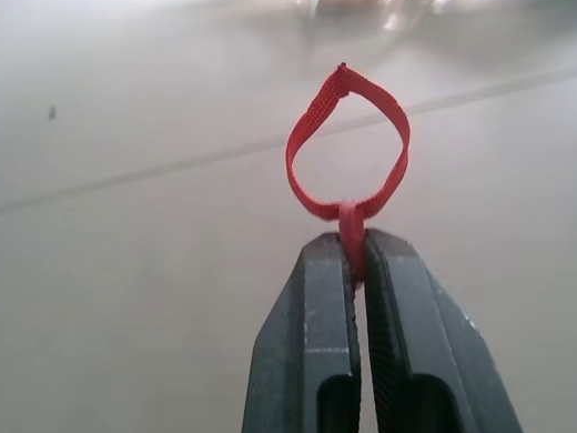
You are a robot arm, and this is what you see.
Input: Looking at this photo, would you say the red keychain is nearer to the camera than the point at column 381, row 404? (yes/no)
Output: No.
